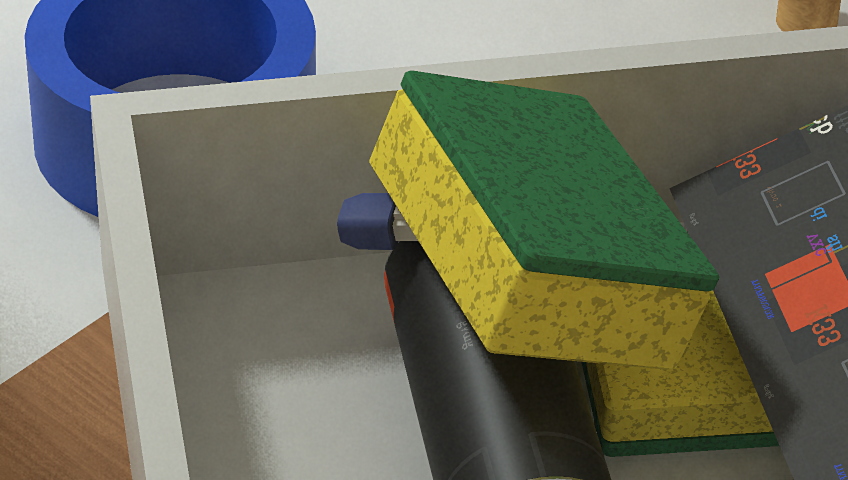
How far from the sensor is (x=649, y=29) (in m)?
1.118

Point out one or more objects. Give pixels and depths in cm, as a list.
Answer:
- sponge (541, 223): 86.7 cm

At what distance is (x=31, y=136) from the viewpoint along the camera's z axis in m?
1.060

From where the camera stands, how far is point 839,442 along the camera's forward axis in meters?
0.865

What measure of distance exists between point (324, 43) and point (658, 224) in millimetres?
248

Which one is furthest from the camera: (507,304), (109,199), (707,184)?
(707,184)

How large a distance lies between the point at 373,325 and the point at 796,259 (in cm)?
14.8

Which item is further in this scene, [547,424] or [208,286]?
[208,286]

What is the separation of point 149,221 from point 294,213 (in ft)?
0.164

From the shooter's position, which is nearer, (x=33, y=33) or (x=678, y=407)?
(x=678, y=407)

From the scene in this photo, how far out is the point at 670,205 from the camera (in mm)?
1020

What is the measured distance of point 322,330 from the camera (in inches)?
38.58

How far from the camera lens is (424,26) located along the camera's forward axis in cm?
111.6

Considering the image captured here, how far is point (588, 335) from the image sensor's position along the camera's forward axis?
34.38 inches

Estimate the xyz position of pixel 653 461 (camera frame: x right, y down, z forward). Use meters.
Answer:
(0.075, 0.072, 0.936)

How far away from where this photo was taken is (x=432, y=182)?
0.902 metres

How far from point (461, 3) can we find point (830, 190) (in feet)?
0.746

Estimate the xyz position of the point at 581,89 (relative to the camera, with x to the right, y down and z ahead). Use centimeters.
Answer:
(5.3, -5.1, 97.8)
